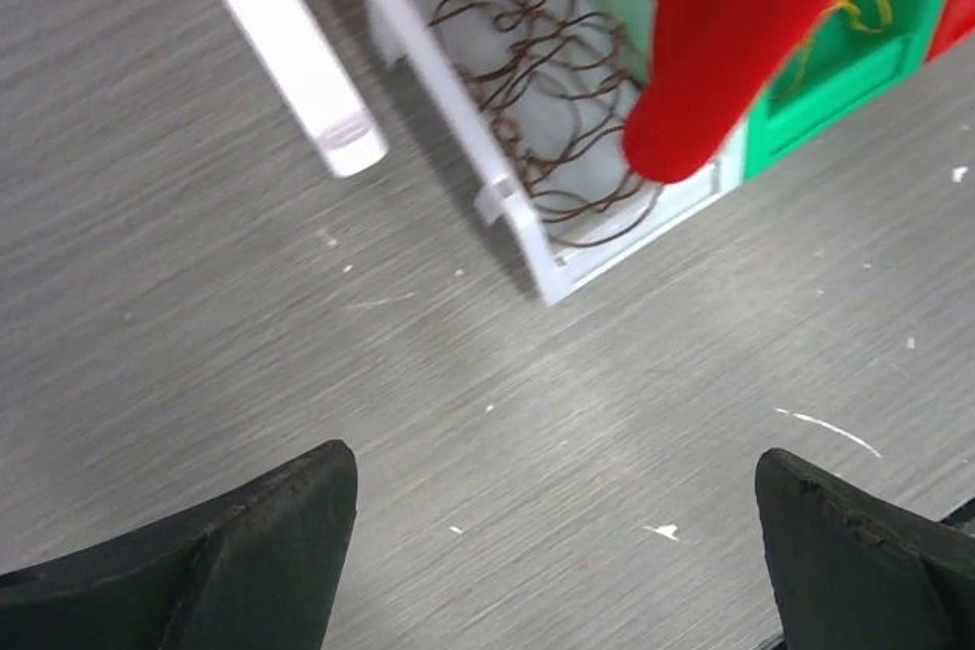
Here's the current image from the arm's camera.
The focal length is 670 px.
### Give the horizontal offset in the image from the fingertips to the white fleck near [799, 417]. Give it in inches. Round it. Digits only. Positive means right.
6

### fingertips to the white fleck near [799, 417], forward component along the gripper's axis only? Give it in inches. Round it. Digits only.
6

